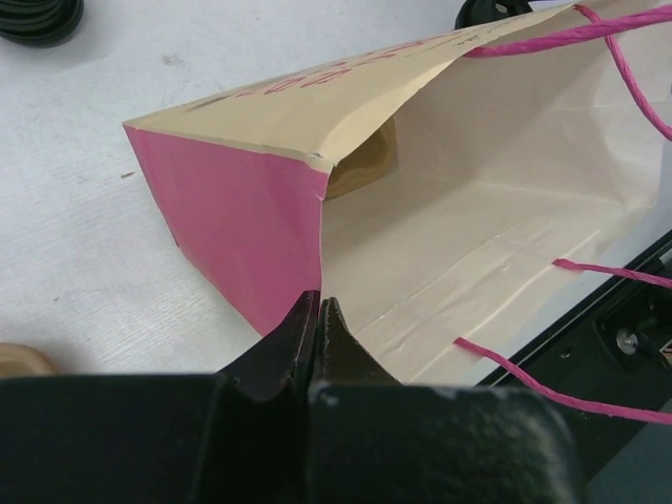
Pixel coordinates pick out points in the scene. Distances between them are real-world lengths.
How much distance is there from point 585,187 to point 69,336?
0.40 metres

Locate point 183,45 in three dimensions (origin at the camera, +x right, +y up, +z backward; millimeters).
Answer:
(-154, 215, -417)

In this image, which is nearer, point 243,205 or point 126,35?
point 243,205

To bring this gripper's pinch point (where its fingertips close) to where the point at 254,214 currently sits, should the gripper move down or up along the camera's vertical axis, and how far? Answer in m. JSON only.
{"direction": "up", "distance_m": 0.033}

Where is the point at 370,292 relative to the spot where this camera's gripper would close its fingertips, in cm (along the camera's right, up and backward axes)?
(2.8, -0.5, -11.1)

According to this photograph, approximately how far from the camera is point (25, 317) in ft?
1.09

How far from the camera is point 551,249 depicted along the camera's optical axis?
24.3cm

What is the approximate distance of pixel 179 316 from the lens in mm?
362

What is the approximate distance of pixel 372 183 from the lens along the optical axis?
39.2 centimetres

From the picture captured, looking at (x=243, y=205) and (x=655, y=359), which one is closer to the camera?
(x=243, y=205)

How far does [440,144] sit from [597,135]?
125 mm

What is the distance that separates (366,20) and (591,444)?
1.769 ft

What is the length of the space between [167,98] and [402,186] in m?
0.24

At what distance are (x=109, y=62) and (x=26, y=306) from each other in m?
0.24

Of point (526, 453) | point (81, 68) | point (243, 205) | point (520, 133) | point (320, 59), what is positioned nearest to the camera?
point (526, 453)

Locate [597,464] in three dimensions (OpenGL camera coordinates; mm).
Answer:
(283, -222, -436)

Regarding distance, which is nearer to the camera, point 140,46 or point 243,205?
point 243,205

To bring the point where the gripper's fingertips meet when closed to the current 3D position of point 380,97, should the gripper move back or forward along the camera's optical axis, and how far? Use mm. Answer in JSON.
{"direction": "back", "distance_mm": 27}

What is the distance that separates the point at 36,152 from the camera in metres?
0.36

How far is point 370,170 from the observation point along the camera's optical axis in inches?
15.32

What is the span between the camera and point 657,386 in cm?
47.9

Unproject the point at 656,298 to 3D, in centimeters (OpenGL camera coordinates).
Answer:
(37.6, -4.9, -47.5)

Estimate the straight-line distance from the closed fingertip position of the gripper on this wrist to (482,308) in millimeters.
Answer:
109

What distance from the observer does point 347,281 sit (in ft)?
0.91

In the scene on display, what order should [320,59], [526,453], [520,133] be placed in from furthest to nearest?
1. [320,59]
2. [520,133]
3. [526,453]

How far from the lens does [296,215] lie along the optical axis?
13.1 centimetres

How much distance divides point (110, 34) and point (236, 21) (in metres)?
0.13
